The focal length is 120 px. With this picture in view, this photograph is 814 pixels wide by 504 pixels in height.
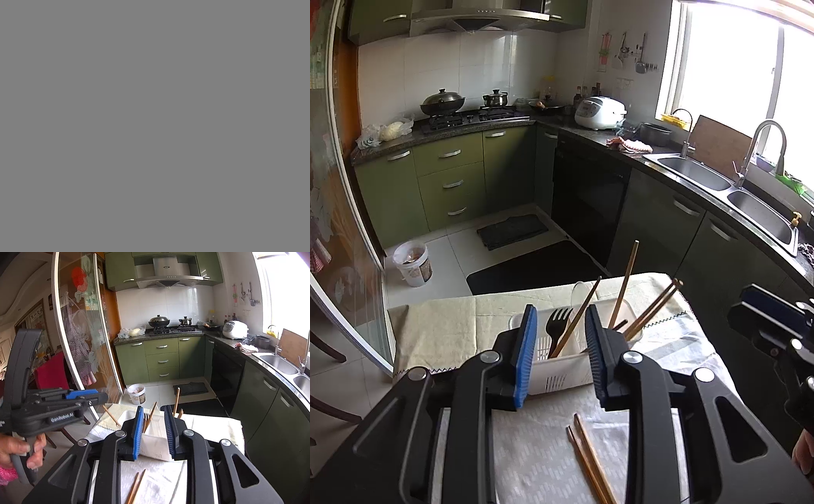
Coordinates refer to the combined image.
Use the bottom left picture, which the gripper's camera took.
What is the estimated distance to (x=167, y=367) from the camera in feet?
5.93

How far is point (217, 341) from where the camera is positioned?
1.22 metres

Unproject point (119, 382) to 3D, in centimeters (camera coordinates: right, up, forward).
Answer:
(-51.9, -6.6, 175.6)

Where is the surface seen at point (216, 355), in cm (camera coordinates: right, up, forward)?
(72.8, 27.6, 132.6)

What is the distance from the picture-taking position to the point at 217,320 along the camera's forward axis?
5.773 feet

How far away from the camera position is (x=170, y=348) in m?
1.65

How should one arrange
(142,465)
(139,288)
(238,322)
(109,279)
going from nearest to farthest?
(142,465) → (238,322) → (109,279) → (139,288)

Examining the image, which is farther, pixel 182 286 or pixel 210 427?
pixel 182 286

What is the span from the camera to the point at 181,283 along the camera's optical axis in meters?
1.50

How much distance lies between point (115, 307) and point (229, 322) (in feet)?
5.70

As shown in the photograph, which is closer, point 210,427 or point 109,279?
point 210,427

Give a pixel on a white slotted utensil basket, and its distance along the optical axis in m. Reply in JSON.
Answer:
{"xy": [155, 445], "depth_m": 0.262}

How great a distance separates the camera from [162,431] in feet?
0.97

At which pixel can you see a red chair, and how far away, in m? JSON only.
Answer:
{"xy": [51, 376], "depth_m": 0.765}

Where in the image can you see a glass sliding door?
(81, 338)

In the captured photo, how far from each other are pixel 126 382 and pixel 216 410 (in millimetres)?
1382

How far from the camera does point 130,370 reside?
71.65 inches

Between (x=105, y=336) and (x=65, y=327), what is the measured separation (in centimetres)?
74.2

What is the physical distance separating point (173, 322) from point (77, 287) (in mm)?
1627

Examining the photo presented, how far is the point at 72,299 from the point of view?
658mm
